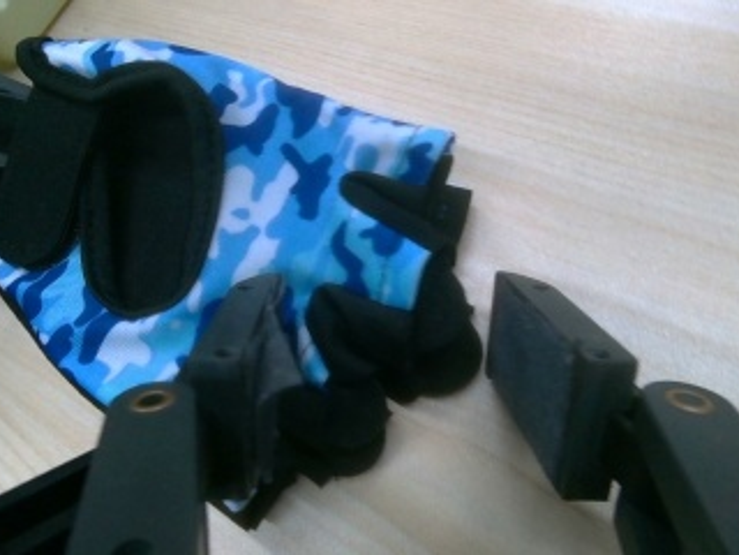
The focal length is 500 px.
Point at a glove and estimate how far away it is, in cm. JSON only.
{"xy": [275, 160], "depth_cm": 12.5}
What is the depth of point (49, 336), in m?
0.134
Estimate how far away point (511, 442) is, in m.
0.106
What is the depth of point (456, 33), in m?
0.147
